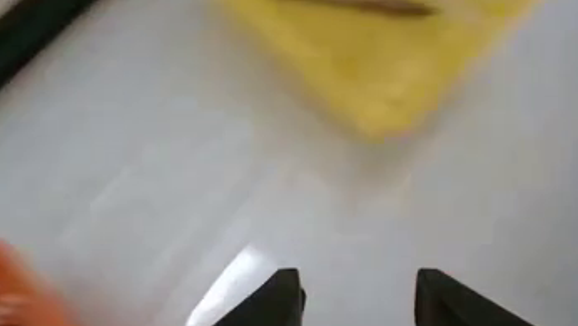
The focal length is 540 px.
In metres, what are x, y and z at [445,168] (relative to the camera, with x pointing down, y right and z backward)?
(0.003, 0.085, -0.290)

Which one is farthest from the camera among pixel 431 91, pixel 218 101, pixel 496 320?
pixel 218 101

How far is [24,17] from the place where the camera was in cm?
30.2

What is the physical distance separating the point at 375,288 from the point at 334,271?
22mm

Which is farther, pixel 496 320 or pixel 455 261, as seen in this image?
pixel 455 261

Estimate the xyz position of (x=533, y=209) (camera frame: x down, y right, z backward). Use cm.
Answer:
(2.5, 13.1, -28.4)

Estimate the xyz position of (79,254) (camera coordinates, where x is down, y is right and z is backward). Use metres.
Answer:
(0.045, -0.103, -0.266)

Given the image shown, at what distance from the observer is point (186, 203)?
0.278 metres

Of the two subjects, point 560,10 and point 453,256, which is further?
point 560,10

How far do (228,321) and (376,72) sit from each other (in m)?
0.243

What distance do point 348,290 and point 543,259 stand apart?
10.5 centimetres

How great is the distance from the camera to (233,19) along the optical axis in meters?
0.319

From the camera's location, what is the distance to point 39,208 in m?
0.274

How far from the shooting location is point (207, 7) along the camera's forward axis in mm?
321

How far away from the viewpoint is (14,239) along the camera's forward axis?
0.267 m

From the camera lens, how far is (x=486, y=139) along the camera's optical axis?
29.7 cm

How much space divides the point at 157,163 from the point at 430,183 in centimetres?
14.4

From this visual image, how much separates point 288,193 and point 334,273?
48 millimetres

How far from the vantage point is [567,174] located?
292mm

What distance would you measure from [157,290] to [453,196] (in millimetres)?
159

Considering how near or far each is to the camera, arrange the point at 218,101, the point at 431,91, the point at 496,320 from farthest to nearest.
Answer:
the point at 218,101 → the point at 431,91 → the point at 496,320

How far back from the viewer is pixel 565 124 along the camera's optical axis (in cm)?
30.3
